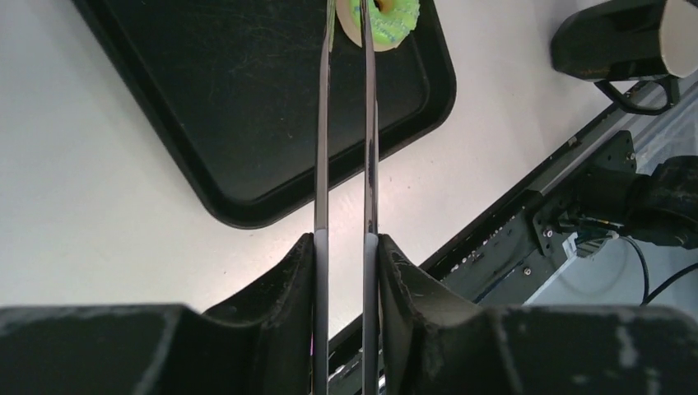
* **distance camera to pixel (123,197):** 251 millimetres
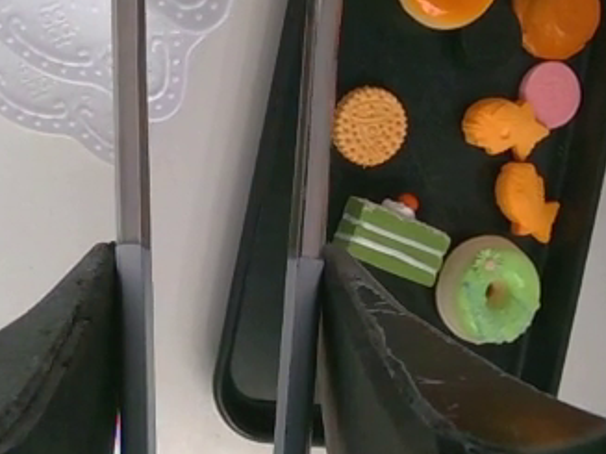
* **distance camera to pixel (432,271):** 504 millimetres
